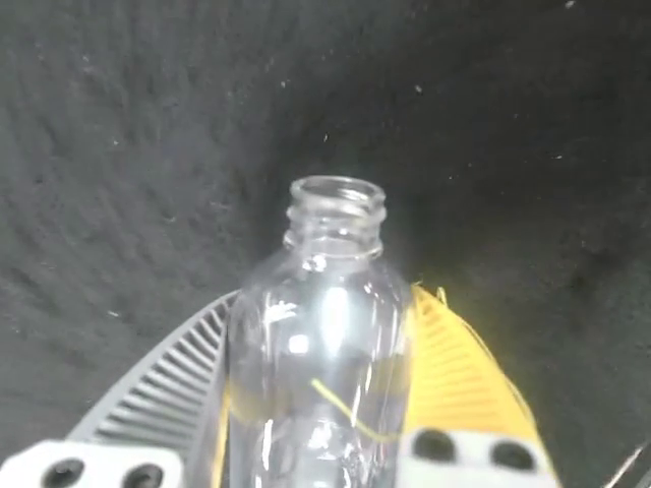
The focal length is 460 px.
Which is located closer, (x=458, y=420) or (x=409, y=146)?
(x=458, y=420)

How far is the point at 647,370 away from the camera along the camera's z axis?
14.1 cm

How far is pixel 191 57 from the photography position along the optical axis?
0.378 feet

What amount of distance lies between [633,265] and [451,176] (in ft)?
0.190

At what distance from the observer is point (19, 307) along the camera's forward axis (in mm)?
150

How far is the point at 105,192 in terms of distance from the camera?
0.132 meters

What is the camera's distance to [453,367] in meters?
0.101

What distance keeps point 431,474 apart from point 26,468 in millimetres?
62

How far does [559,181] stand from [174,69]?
0.103 meters

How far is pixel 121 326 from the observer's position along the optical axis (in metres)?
0.150

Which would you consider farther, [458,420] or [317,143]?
[317,143]

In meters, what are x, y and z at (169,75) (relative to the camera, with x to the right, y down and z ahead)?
(-0.037, -0.041, 0.117)

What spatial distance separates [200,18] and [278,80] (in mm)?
23

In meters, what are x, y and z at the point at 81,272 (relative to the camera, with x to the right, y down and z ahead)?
(-0.072, 0.011, 0.143)

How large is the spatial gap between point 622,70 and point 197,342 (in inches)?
4.65

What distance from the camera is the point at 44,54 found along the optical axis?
0.118 meters

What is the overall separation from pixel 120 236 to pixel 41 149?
31 millimetres

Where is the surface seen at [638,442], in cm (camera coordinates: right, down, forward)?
(10.8, 6.8, 15.2)

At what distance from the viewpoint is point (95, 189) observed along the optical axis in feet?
0.432

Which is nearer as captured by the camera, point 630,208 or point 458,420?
point 458,420

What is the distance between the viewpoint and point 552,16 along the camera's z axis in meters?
0.106
